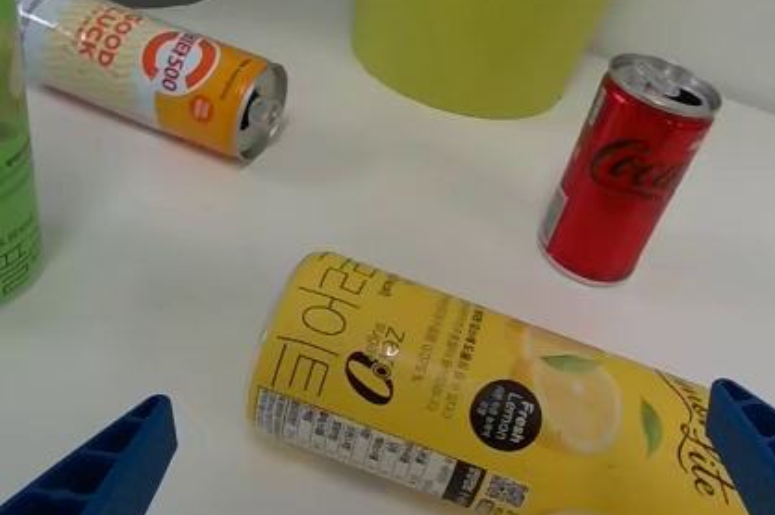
- is the red can thinner than 1 inch across
- no
- Which of these two is further from the camera: the yellow lemon-label bottle, the red can?
- the red can
- Please estimate how far the yellow lemon-label bottle near <620, 462> lies from the red can near <640, 132>. Use inches.
- 5.7 inches
- What's the end-to-end length of the red can? Use inches.
- 4.4 inches
